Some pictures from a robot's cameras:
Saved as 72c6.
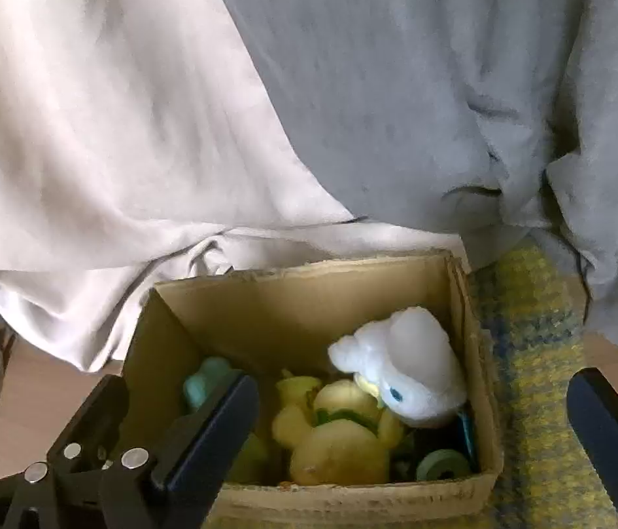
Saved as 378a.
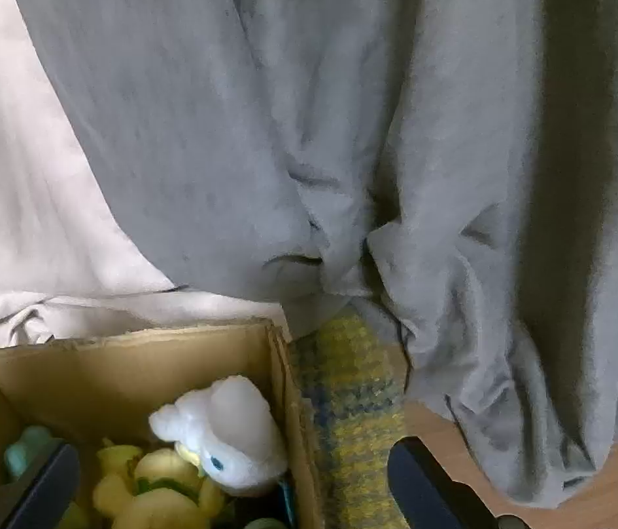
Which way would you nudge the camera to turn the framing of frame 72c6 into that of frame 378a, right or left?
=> Right
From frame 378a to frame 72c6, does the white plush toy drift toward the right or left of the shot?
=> Right
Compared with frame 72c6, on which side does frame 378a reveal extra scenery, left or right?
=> Right
